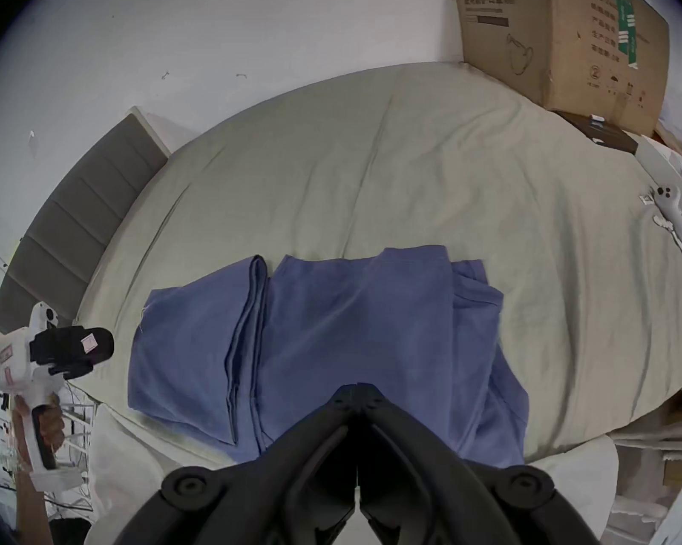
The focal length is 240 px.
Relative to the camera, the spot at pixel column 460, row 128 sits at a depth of 34 centimeters.
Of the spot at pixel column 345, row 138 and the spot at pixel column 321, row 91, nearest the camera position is the spot at pixel column 345, row 138.
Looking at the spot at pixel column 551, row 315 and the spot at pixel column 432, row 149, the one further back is the spot at pixel column 432, row 149.
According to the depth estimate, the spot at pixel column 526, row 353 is 15 centimeters from the camera.
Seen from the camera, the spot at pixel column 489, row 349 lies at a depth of 15 centimeters.
